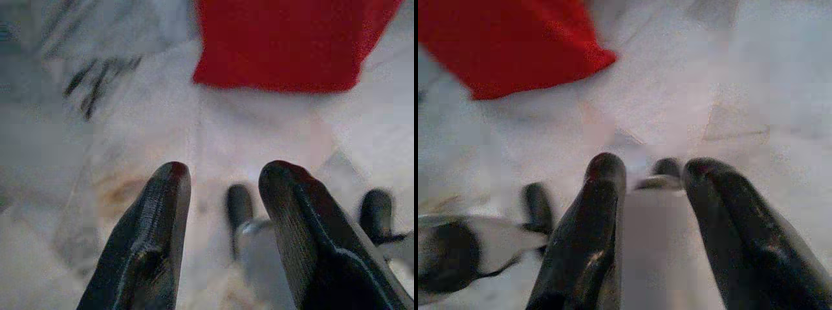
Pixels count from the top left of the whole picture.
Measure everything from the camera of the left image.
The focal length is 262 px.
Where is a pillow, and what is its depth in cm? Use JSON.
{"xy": [290, 42], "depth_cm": 47.5}
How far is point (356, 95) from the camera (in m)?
0.634
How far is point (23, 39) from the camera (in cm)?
78.1
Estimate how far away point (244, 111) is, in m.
0.638
